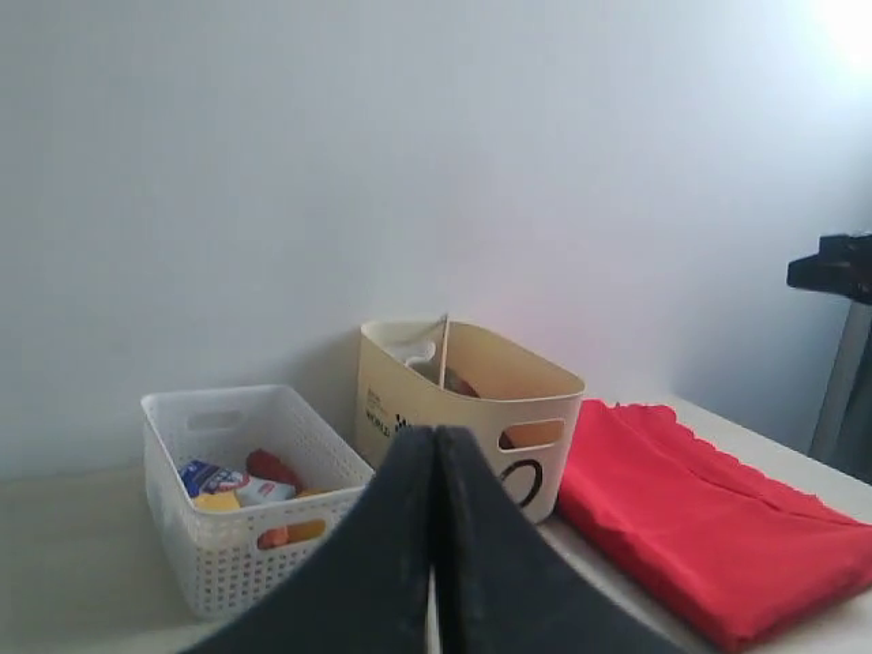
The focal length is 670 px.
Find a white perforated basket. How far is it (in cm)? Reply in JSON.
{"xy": [233, 559], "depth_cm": 46.8}
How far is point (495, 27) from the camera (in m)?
0.72
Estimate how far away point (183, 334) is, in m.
0.64
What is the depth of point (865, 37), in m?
1.07
